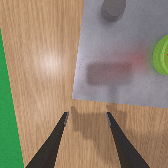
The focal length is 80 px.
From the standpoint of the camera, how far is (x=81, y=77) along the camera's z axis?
0.169 m

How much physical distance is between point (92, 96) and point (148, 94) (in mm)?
133

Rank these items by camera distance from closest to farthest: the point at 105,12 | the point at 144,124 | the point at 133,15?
the point at 105,12, the point at 133,15, the point at 144,124

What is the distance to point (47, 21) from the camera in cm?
14.5

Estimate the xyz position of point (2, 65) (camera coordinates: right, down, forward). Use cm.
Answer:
(-88.8, -19.8, 90.5)

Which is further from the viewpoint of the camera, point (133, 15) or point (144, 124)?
point (144, 124)

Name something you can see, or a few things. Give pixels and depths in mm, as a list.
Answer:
- cap (112, 9): 136 mm

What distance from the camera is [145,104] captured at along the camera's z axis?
0.653 ft

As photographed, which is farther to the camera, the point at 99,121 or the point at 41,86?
the point at 99,121

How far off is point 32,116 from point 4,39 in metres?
0.149

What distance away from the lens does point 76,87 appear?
171mm

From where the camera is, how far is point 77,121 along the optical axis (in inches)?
7.36

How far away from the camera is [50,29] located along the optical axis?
14.8 cm

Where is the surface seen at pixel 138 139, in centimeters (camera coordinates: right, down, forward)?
(14.2, 14.5, 21.7)

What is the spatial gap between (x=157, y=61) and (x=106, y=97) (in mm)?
129

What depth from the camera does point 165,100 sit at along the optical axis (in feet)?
0.669

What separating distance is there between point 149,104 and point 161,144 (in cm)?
13.5

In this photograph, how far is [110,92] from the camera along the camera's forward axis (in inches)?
7.19
